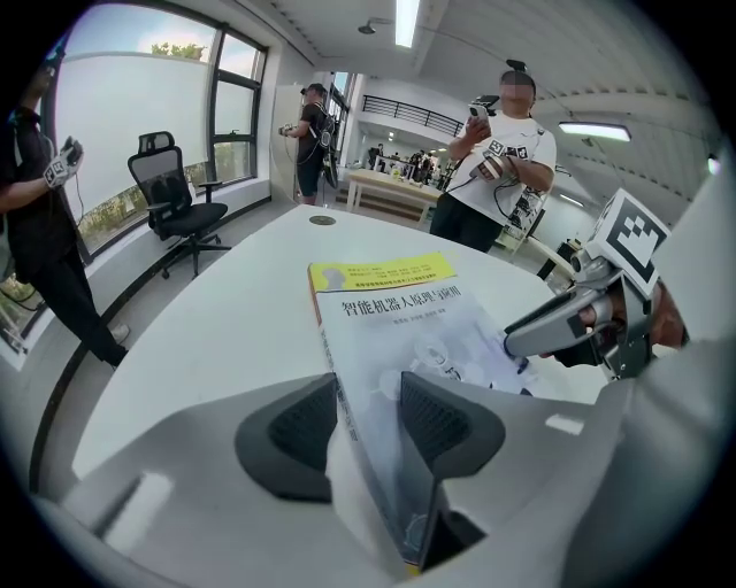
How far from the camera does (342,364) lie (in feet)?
0.444

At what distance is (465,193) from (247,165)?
3102mm

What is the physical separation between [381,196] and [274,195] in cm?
204.3

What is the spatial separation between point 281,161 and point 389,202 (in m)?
2.098

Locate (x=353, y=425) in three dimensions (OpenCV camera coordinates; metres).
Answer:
(-0.008, 0.094, 0.102)

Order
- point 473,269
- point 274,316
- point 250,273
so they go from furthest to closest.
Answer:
point 473,269 → point 250,273 → point 274,316

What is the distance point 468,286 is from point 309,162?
1.988 m

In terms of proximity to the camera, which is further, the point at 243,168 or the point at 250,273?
the point at 243,168

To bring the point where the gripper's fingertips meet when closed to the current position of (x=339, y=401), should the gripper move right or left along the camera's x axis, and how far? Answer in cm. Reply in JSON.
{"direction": "left", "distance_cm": 2.6}

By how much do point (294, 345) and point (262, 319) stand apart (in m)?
0.045

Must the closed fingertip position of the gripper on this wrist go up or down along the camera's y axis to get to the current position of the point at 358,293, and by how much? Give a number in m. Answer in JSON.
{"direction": "up", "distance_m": 0.050}

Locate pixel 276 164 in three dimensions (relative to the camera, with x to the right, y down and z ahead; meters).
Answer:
(-1.348, -1.929, 2.133)

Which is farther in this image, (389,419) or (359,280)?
(359,280)

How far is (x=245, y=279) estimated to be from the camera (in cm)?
18.8

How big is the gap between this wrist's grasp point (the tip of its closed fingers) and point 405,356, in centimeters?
4.8

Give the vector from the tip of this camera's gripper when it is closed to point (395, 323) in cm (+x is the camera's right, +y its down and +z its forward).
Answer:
(2.3, -2.0, 6.4)

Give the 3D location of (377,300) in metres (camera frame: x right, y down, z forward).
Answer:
(0.014, 0.011, 0.194)

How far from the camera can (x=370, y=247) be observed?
30.7 centimetres

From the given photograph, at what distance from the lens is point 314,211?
38.9cm

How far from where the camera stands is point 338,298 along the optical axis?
18.8 centimetres

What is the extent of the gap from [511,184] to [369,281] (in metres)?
0.900

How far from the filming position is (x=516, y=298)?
0.972 feet

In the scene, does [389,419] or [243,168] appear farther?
[243,168]

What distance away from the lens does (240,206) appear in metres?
1.965

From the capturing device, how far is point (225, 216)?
5.770 ft

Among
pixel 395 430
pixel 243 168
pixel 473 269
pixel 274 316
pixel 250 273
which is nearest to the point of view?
pixel 395 430

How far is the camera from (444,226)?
0.935 m
